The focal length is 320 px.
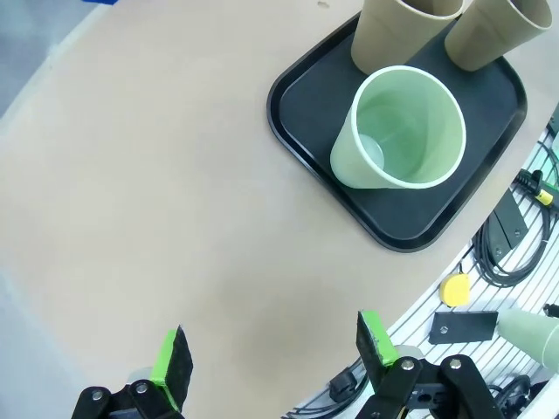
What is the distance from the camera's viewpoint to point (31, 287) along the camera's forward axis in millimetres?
359

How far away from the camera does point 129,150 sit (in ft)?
1.164

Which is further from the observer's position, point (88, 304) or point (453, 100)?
point (88, 304)

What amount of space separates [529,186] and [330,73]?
45.1 centimetres

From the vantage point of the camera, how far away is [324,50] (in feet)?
1.129

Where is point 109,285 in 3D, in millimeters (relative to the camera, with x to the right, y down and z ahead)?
(-213, 93, 358)

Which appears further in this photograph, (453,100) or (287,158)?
(287,158)

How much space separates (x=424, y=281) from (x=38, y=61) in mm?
1875

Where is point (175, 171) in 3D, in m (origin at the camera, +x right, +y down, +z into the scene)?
(-0.118, -0.048, 0.355)

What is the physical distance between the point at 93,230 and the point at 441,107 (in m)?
0.402

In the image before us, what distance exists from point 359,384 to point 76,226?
19.77 inches

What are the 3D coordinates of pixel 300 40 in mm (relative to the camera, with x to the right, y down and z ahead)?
(28, -212, 352)

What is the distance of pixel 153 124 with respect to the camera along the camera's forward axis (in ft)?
1.162

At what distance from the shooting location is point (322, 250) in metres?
0.357

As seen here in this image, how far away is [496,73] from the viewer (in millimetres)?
349

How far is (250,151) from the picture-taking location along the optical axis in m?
0.355

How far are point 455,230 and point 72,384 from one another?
59.2cm

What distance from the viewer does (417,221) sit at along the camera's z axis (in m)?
0.352

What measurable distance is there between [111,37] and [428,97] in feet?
1.332

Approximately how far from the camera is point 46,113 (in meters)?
0.354

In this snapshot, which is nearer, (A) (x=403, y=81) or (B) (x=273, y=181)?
(A) (x=403, y=81)
